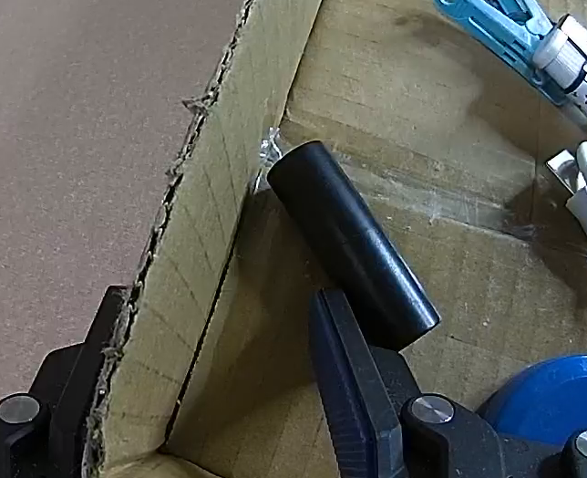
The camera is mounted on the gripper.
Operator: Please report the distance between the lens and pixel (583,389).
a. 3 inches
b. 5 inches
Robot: b. 5 inches
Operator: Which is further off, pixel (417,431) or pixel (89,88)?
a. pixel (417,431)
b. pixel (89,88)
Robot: b. pixel (89,88)
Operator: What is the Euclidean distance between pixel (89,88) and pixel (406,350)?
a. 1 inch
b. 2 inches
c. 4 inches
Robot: c. 4 inches
